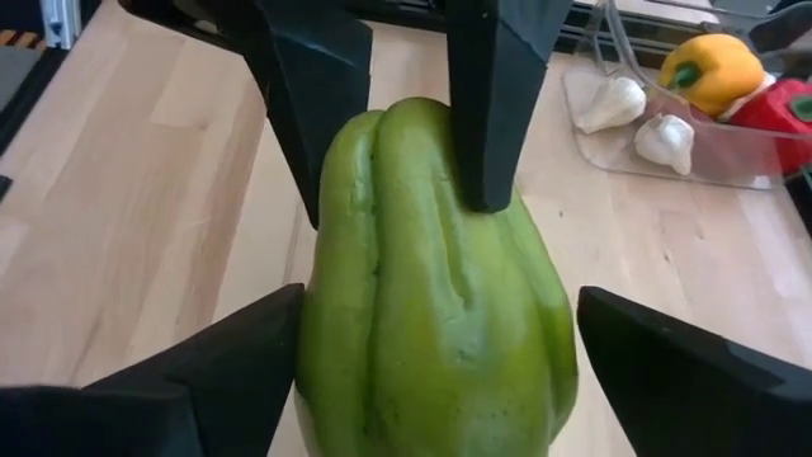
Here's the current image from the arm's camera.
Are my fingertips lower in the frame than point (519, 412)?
No.
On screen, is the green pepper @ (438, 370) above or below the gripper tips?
In the picture, the green pepper @ (438, 370) is below the gripper tips.
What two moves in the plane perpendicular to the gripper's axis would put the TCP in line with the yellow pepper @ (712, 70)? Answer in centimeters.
The gripper should go 28.7 cm to the right and 6.1 cm up.
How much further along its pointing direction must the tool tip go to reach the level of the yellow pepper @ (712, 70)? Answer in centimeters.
33.9 cm from the fingertips.
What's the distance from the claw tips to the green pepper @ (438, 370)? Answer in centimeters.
My estimate: 3.1 cm.
